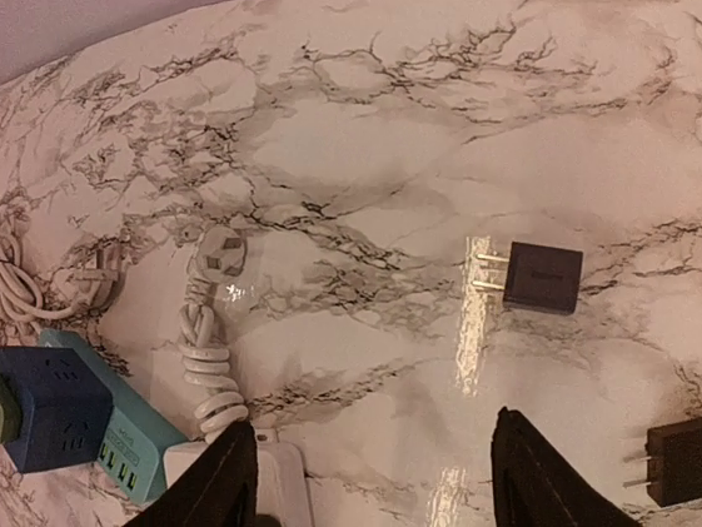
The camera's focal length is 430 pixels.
From the dark blue cube socket, is the gripper toward the left or right edge of the image?
right
Toward the plug near (543, 276), how far does the dark blue cube socket near (65, 402) need to go in each camera direction: left/right, up/down, forward/back?
24.5 centimeters right, 7.8 centimeters up, 1.4 centimeters back
